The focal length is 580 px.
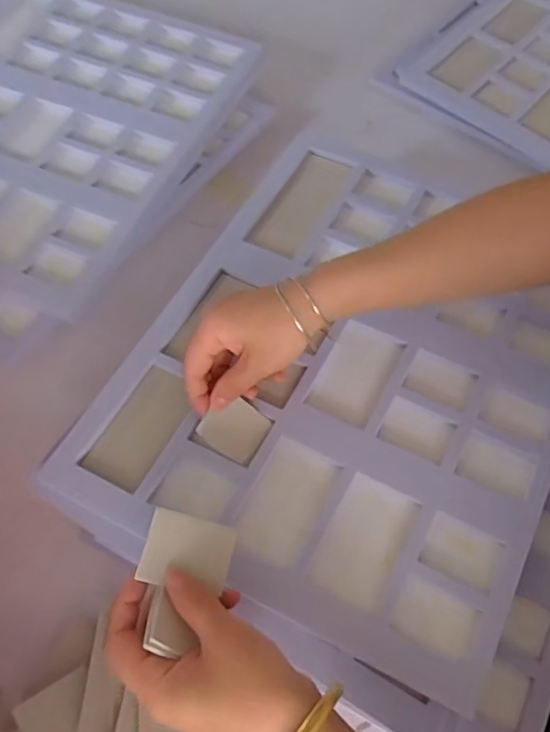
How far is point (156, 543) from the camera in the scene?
35.7 cm

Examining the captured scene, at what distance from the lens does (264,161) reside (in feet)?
2.133

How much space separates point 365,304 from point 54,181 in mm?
404

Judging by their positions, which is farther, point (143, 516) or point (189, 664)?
point (143, 516)

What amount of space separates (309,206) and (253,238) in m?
0.065

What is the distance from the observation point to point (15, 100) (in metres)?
0.701

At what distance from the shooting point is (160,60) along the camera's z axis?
0.725 metres

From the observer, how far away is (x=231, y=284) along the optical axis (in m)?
0.533

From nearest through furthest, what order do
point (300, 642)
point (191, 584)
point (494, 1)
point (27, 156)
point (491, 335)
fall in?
point (191, 584) → point (300, 642) → point (491, 335) → point (27, 156) → point (494, 1)

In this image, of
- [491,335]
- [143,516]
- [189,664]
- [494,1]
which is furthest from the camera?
[494,1]

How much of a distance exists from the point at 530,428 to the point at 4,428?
46.4cm

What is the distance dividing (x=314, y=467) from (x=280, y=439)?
0.035m

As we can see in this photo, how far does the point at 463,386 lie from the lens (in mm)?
468

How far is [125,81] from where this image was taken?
71.5 cm

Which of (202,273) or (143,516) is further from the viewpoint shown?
(202,273)

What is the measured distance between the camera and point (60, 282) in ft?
1.917

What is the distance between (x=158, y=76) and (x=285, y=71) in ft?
0.527

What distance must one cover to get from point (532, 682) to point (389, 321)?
0.293 metres

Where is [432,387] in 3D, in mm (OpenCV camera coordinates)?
(131, 19, 470)

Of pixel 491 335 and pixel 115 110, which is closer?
pixel 491 335

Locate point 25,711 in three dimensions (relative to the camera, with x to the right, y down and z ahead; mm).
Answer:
(-172, 241, 413)

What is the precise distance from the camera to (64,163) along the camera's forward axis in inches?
25.96

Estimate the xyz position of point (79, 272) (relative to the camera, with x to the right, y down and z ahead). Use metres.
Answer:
(-0.189, -0.090, 0.592)
